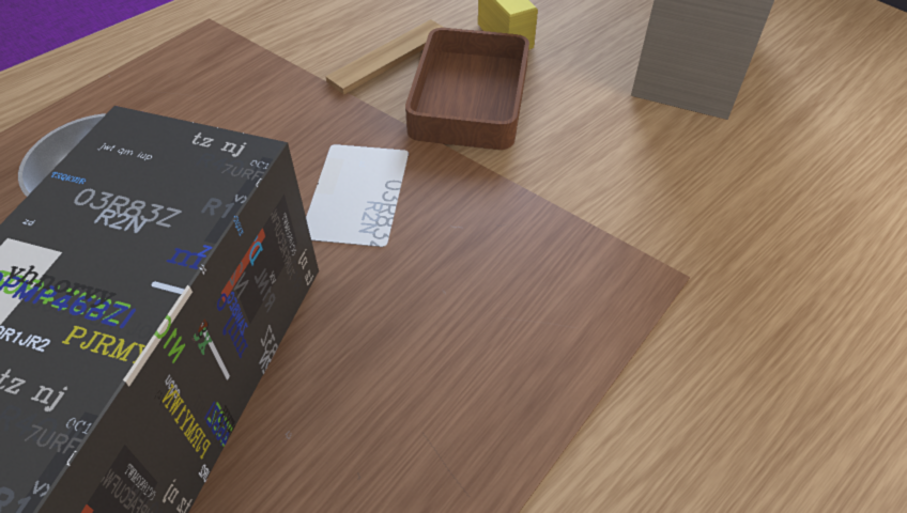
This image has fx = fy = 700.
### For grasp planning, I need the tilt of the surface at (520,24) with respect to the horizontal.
about 90°

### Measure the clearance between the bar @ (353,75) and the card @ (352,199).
about 5.6 cm

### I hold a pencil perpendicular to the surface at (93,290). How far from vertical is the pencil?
about 0°

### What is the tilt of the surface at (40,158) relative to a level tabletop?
about 84°

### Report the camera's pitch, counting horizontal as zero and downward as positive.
about 51°

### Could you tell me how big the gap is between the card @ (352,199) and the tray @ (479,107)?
about 1.3 cm

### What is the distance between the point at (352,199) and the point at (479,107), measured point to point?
about 12.2 cm

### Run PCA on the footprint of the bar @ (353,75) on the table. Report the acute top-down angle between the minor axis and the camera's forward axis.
about 45°

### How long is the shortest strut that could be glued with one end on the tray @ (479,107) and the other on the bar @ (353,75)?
about 1.1 cm

